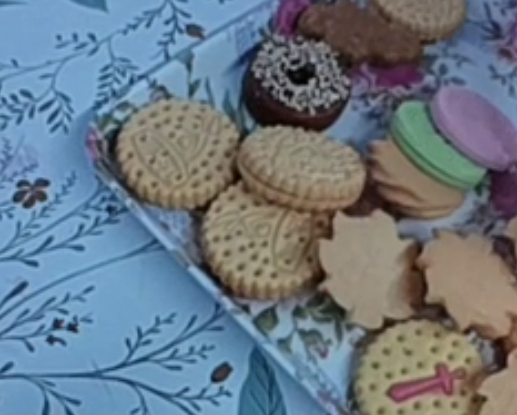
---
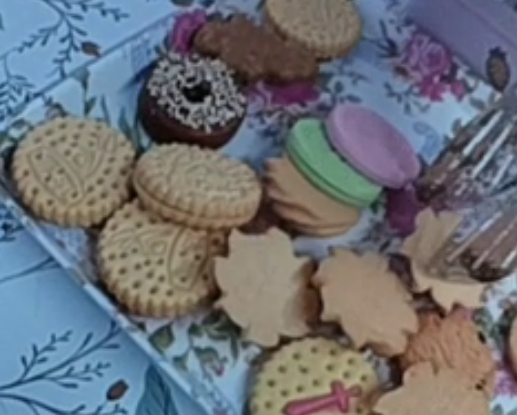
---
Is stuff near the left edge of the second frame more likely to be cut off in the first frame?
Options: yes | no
no

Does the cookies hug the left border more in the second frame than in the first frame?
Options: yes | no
yes

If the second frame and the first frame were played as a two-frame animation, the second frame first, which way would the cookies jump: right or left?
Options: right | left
right

